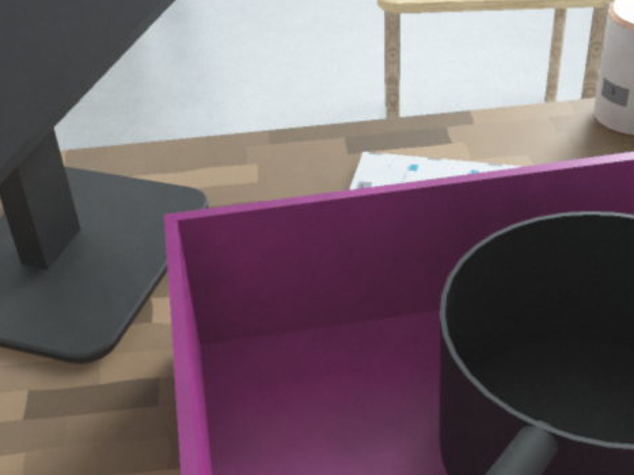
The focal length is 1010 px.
* **deeper object, point (577,145) vs the pot near (599,371):** point (577,145)
* **deeper object, point (245,467) vs point (52,132):** point (52,132)
* **camera-to-point (365,295) distance:** 74.8 cm
* **the pot near (599,371) distance from point (569,179):** 13.5 cm
* **depth of point (574,171):** 70.7 cm
* **distance from point (365,295) to point (492,185):** 12.4 cm
* **depth to point (492,185):** 70.3 cm
* **est. distance point (574,171) to point (52,132):** 39.7 cm
